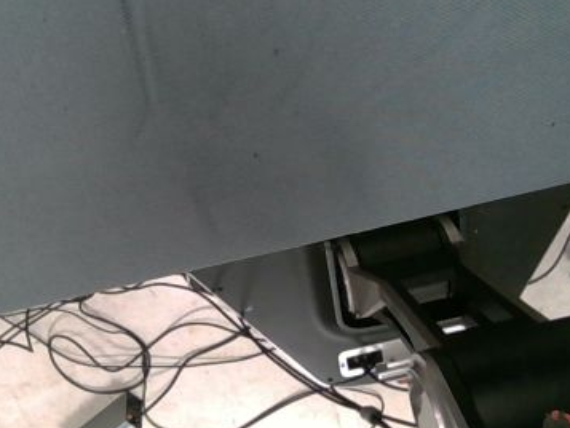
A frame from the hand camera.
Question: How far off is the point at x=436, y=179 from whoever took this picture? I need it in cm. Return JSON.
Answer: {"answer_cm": 25.2}

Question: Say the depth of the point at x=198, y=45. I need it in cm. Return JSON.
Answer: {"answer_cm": 21.1}

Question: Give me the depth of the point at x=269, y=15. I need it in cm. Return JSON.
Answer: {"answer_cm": 21.2}

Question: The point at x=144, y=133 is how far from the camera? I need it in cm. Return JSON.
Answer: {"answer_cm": 22.1}

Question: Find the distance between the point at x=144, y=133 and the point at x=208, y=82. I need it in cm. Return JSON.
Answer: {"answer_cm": 2.9}

